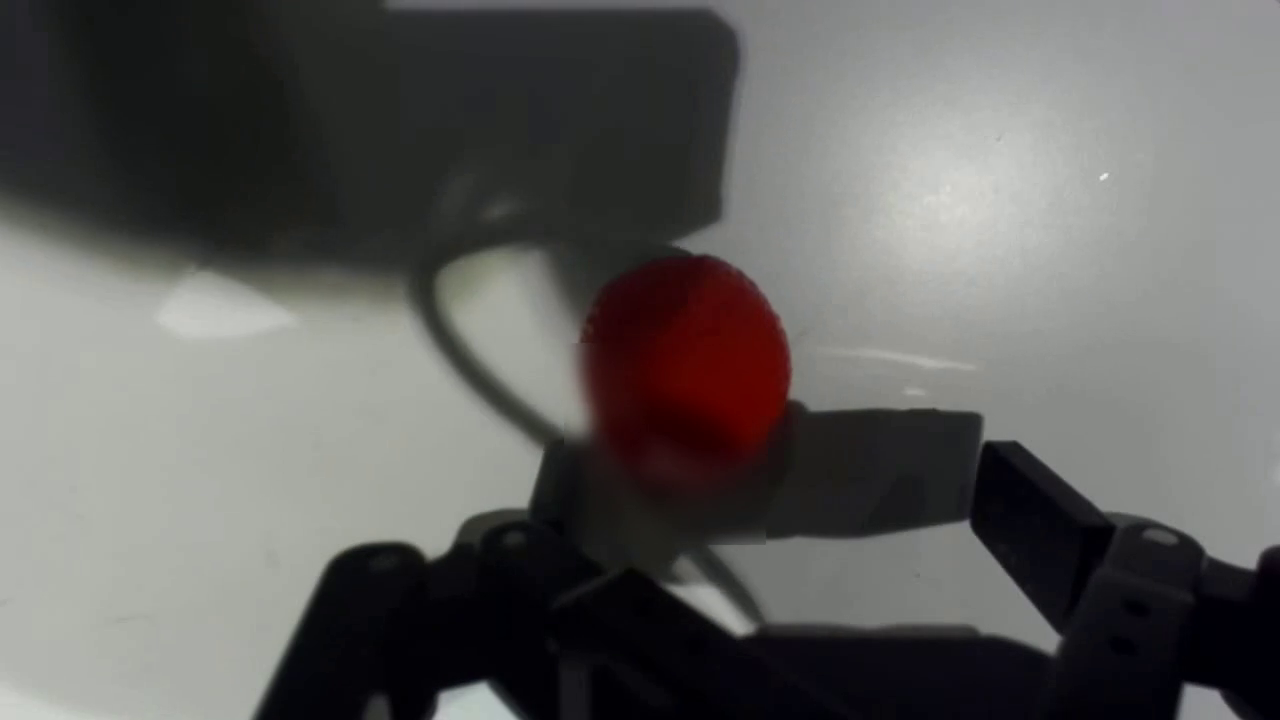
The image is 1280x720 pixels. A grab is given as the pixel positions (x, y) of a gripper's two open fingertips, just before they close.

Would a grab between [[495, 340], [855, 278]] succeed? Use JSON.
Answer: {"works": true}

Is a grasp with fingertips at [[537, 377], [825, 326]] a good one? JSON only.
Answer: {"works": true}

